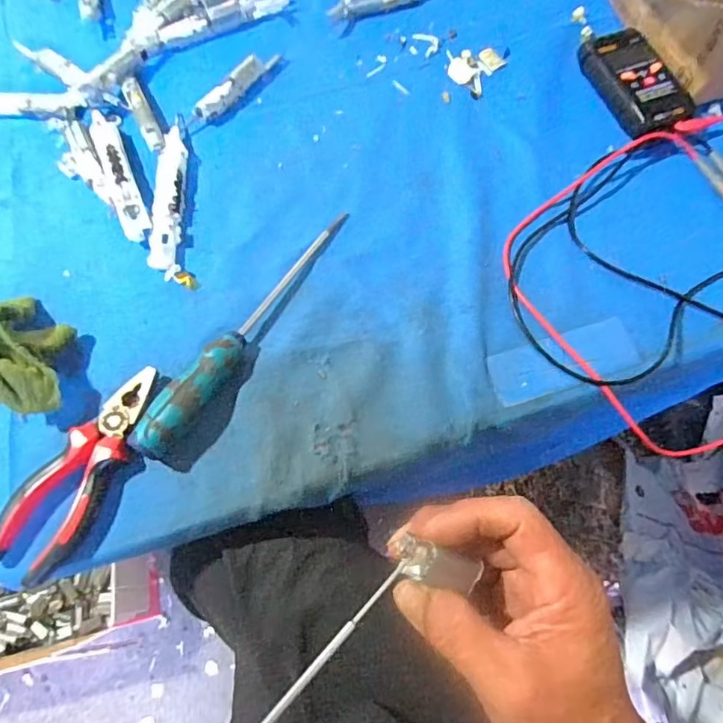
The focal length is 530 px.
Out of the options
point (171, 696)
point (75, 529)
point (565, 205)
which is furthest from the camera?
point (171, 696)

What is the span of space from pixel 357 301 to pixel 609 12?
39.9 centimetres

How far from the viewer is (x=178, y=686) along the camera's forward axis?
0.897 m

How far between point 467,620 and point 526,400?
19.1 centimetres

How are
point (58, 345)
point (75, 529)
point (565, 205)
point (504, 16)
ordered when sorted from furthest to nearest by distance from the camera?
point (504, 16), point (565, 205), point (58, 345), point (75, 529)

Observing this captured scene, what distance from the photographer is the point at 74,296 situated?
43.8 centimetres

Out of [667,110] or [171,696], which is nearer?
[667,110]

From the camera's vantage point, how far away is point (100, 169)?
0.469 metres

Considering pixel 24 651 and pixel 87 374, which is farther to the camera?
pixel 24 651

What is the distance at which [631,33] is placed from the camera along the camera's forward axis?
493 millimetres

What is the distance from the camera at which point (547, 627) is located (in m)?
0.237

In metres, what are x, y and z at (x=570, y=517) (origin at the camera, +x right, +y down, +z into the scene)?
(0.366, 0.273, 0.931)

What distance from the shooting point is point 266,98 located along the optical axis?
508mm

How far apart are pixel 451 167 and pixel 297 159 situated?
13.9cm

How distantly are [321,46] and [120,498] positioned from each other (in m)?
0.462

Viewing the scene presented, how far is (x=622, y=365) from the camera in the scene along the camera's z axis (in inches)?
15.77

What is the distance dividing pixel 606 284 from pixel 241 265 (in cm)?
30.0

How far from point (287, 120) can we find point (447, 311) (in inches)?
9.64

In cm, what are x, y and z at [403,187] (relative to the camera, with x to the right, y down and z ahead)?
(3.7, -15.3, 46.7)

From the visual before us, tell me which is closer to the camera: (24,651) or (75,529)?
(75,529)

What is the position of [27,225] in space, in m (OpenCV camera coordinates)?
(-0.294, -0.120, 0.467)

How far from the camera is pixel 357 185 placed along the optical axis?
0.471 meters

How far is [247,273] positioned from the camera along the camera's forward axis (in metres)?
0.448
